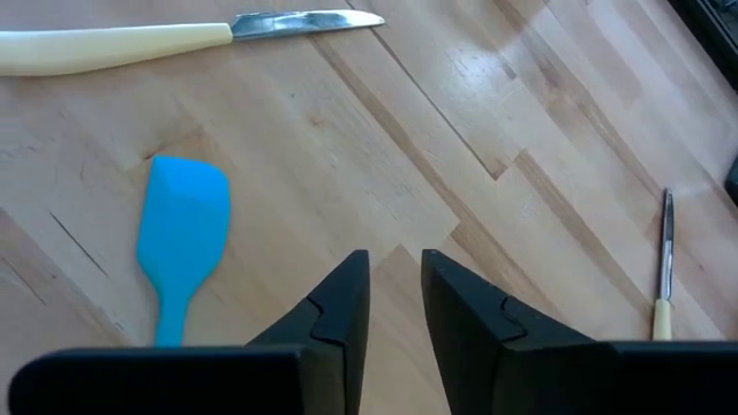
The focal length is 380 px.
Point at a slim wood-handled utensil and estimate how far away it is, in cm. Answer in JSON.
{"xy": [662, 309], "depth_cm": 29.4}
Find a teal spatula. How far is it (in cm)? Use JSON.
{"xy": [186, 219], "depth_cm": 18.1}
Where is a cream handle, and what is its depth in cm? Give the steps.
Pixel: (54, 52)
Opposite edges: (115, 28), (116, 65)
Size in the image = √((116 − 115)² + (65 − 28)²) = 37 px
Real size ≈ 1.8 cm
Depth = focal length × real size / size in the image = 380 × 1.8 / 37 = 18.5 cm
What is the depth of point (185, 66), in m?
0.203
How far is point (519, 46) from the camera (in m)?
0.308
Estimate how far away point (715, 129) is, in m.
0.392
